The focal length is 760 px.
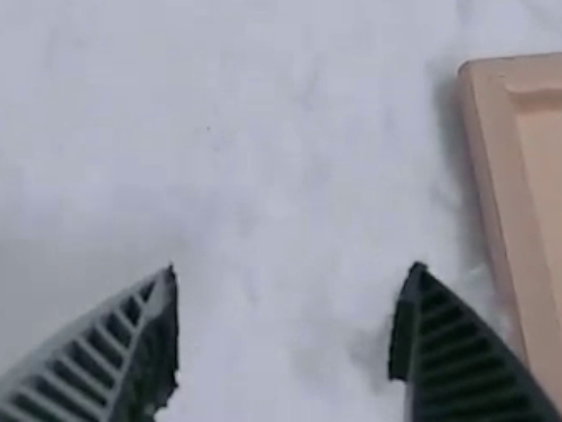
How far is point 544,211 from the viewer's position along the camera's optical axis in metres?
0.173

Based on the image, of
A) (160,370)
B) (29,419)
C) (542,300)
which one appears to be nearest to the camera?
(29,419)

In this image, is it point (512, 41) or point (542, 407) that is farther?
point (512, 41)

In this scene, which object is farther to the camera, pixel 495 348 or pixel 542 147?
pixel 542 147

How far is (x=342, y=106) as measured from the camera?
0.176 meters

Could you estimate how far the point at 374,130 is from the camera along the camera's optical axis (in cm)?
17.6

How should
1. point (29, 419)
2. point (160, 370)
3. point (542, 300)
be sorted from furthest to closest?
1. point (542, 300)
2. point (160, 370)
3. point (29, 419)

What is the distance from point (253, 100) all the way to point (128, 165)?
0.032m

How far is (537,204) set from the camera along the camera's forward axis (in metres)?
0.173

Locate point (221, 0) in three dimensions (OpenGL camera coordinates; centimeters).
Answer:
(-1.4, 4.9, -17.6)

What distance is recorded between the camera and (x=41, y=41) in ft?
0.557

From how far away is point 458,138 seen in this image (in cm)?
17.7

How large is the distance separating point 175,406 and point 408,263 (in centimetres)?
5.8

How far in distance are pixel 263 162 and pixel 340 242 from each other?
0.025 m

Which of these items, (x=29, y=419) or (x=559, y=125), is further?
(x=559, y=125)

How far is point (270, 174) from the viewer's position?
0.171 meters

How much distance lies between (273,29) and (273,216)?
0.044 meters

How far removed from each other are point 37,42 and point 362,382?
0.341 ft

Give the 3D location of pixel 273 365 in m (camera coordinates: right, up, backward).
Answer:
(-0.002, -0.032, -0.165)

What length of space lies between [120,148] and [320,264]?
0.167ft

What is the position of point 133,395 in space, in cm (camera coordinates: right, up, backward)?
(-2.0, -2.5, -10.6)

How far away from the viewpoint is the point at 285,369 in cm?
16.5

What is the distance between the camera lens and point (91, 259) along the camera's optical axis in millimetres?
163
